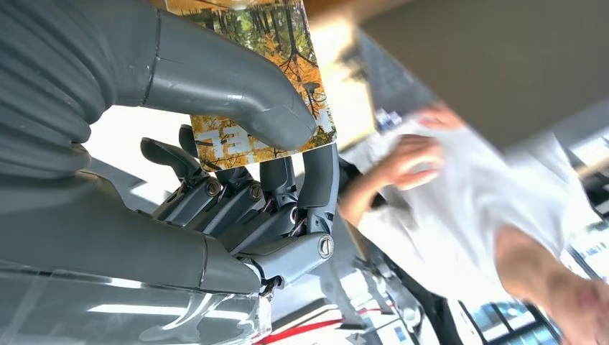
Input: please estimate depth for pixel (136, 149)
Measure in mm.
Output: 387 millimeters.
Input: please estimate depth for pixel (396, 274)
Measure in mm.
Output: 1866 millimeters.
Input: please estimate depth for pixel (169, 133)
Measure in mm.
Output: 390 millimeters.
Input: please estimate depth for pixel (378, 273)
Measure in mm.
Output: 1884 millimeters.
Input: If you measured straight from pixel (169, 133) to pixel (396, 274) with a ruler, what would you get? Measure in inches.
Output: 69.7 inches.
